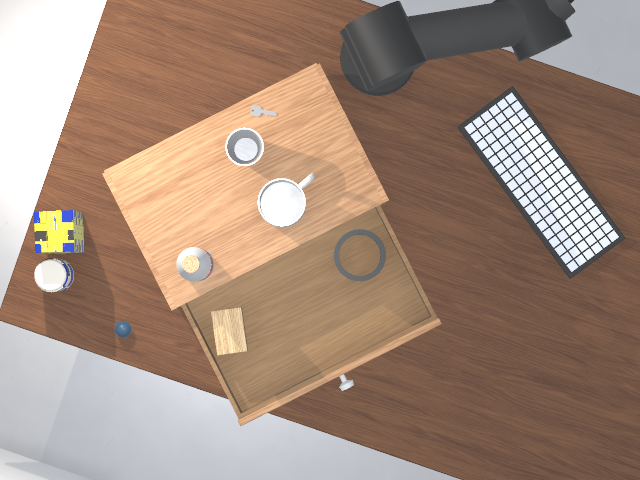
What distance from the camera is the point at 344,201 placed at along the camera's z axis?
4517 millimetres

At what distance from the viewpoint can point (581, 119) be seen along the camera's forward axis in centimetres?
474.1

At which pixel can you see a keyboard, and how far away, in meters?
[541, 182], 4.725 meters

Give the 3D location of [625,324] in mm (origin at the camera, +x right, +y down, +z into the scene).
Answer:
(577, 160, 4735)

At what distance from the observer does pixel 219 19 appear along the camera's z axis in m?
4.744

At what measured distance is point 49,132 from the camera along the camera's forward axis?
17.535ft

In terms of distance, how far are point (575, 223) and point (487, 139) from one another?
0.229 metres

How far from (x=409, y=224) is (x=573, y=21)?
0.838m

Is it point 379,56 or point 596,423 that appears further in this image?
point 596,423

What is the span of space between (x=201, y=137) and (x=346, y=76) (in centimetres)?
34.8

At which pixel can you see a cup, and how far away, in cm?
[244, 146], 451.5 cm

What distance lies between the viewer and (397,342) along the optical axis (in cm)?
452.6

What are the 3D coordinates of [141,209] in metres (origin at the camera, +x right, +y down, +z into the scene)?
(-0.322, -0.055, 4.517)

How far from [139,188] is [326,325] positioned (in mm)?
431

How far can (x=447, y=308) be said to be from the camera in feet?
15.536

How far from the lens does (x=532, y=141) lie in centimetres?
472.3

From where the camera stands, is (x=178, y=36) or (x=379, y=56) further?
(x=178, y=36)

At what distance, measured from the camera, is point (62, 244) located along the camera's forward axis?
4.542 metres
